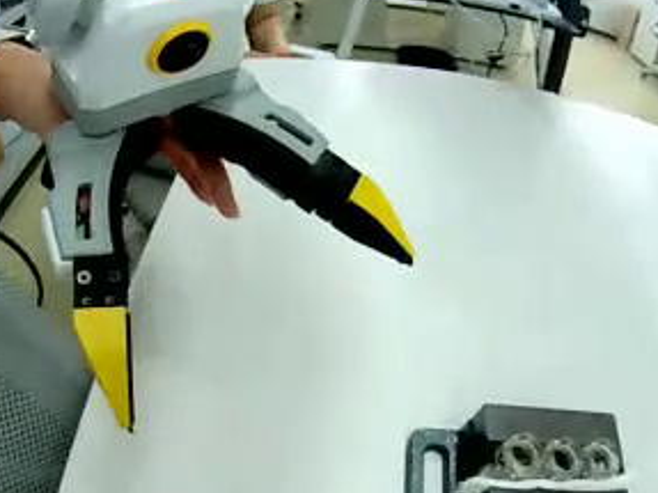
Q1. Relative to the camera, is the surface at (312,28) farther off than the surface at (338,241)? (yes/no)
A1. Yes

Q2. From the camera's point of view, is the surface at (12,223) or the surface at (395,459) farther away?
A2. The surface at (12,223)

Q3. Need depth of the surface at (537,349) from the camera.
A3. About 29.8 centimeters

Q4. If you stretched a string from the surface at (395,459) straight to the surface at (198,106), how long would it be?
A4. About 20.4 centimeters

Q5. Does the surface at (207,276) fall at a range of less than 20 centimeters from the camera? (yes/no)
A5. No

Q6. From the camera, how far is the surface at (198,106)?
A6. About 22.3 centimeters

